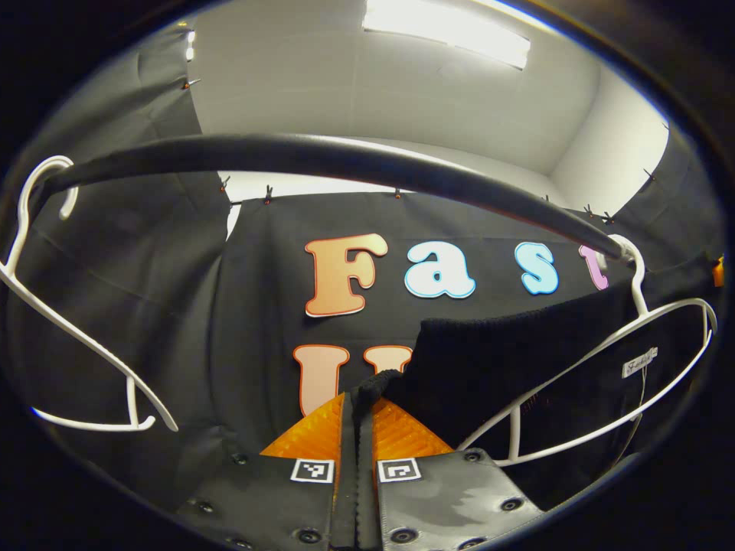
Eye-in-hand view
[request] does the spot at (537,150) sit further than 300 cm away from the lens
A: Yes B: No
[reply] B: No
[request] What's the as-the-crow-flies distance from the spot at (241,189) to the spot at (156,276)?
A: 52.6 cm B: 201.0 cm C: 128.6 cm D: 82.2 cm
[reply] D: 82.2 cm
[request] Out of the spot at (421,262) and the spot at (158,270), which is closer in?
A: the spot at (421,262) B: the spot at (158,270)
[reply] B: the spot at (158,270)
[request] please estimate depth for the spot at (156,276)
A: 5.7 cm B: 47.5 cm C: 11.6 cm D: 23.4 cm
[reply] B: 47.5 cm
[request] What is the depth value of the spot at (260,332)?
A: 16.7 cm B: 34.6 cm C: 8.1 cm D: 71.6 cm
[reply] D: 71.6 cm
[request] The spot at (230,371) and the spot at (241,189): which of them is farther from the lens?
A: the spot at (241,189) B: the spot at (230,371)
[reply] A: the spot at (241,189)
